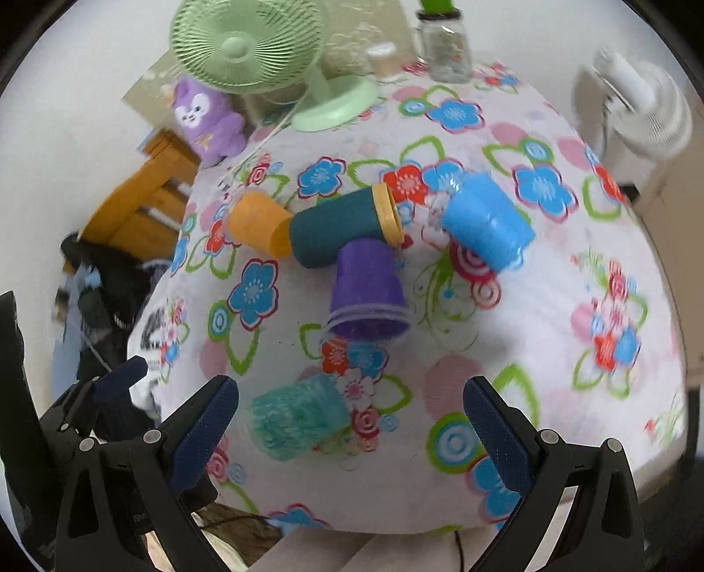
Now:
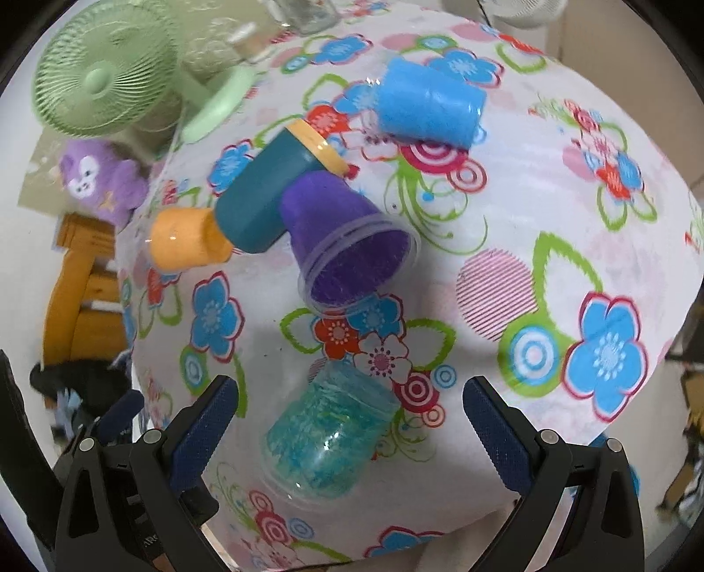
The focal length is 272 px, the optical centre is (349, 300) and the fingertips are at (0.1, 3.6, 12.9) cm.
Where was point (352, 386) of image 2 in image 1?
[323, 398]
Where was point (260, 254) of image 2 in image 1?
[310, 269]
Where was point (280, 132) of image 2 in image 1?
[367, 186]
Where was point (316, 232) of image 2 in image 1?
[350, 295]
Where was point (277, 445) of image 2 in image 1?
[259, 409]
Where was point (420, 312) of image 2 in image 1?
[397, 372]
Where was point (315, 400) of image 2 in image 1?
[297, 394]
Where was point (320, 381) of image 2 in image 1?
[305, 384]
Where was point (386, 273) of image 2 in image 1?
[388, 335]
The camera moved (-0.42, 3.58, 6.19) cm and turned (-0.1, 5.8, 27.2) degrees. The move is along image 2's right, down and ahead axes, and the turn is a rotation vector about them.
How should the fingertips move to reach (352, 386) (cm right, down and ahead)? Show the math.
Same point in image 1: (323, 398)
Lens distortion: too large to triangulate
Depth by eye ≈ 13.9 cm
Right of the camera ≈ 0.2 cm
Down from the camera ≈ 4.6 cm
From the fingertips = (right, down, depth) − fingertips = (0.2, 4.6, 13.9) − (0.1, 3.6, 12.9) = (0.1, 1.0, 1.0) cm
Is that point where the fingertips would close? maybe
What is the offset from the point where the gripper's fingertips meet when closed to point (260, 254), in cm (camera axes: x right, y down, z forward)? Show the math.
Same point in image 1: (310, 269)
Lens distortion: small
With the camera's turn undone = (310, 269) rotated by (0.1, -5.8, -27.2) degrees = (272, 296)
Disparity in y = 296 − 254 = 42 px
Pixels from centre = 296 − 300 = -4 px
Depth = (focal length × move down − pixels from centre × move ahead) ÷ disparity = (272 × 3.58 − (-4) × 6.19) ÷ 42 = (973.76 − (-24.76)) ÷ 42 = 998.52 ÷ 42 = 23.8 cm
Right of the camera ≈ -8.2 cm
Down from the camera ≈ -4.3 cm
From the fingertips = (right, down, depth) − fingertips = (-8.2, -4.3, 23.8) − (0.1, 3.6, 12.9) = (-8.3, -7.9, 10.9) cm
Is that point where the fingertips would close? no
